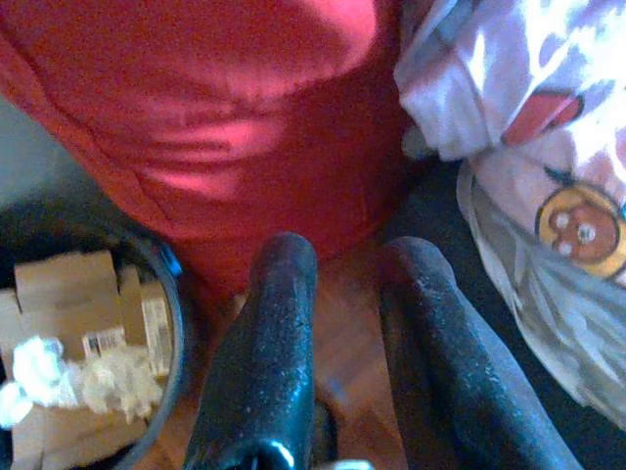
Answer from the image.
Comparing point (26, 334) with point (206, 103), the nearer to the camera is point (206, 103).
The 3D distance between point (196, 40) and point (213, 109) comes to 6.1cm.
The distance from the camera to point (213, 109) is 23.7cm.
How much farther point (229, 248) is than point (147, 446) from the camera: 10.5cm.
The distance from point (196, 23) to point (26, 334) is 46.7cm.
